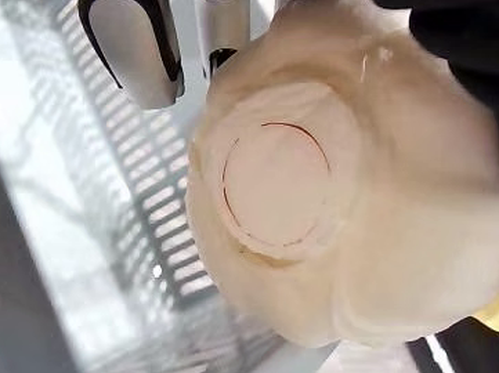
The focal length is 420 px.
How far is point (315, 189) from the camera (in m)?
0.086
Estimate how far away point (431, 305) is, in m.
0.087
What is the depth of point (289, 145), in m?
0.088
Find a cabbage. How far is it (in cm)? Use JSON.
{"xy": [332, 199], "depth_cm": 8.5}
